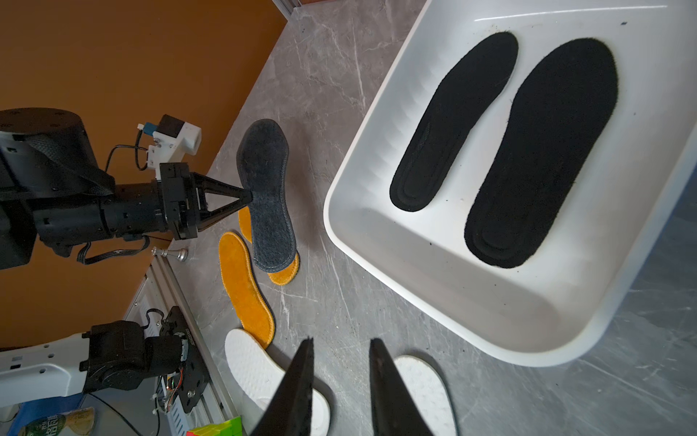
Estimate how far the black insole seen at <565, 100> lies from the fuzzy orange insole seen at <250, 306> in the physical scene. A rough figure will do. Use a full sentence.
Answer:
As the crow flies, the fuzzy orange insole seen at <250, 306> to the black insole seen at <565, 100> is 48cm.
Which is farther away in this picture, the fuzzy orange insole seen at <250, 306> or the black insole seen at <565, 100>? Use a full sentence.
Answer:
Of the pair the fuzzy orange insole seen at <250, 306> and the black insole seen at <565, 100>, the one farther out is the fuzzy orange insole.
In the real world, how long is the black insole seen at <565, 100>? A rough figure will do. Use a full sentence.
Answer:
Taking its longest dimension, the black insole seen at <565, 100> measures about 24cm.
